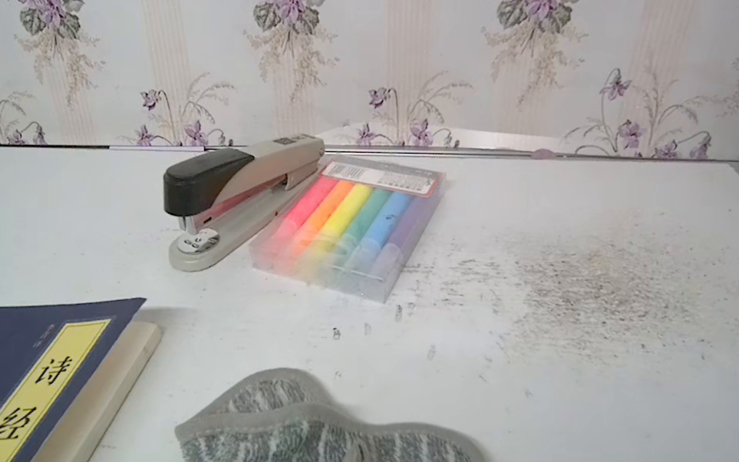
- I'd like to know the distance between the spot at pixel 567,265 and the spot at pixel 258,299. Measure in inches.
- 7.9 in.
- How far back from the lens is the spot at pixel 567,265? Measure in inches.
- 13.7 in.
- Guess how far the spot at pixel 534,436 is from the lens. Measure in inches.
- 9.7 in.
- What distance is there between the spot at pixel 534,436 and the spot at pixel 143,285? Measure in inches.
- 9.7 in.
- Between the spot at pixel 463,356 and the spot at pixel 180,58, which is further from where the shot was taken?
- The spot at pixel 180,58.
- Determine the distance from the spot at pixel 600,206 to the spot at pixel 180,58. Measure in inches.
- 15.4 in.
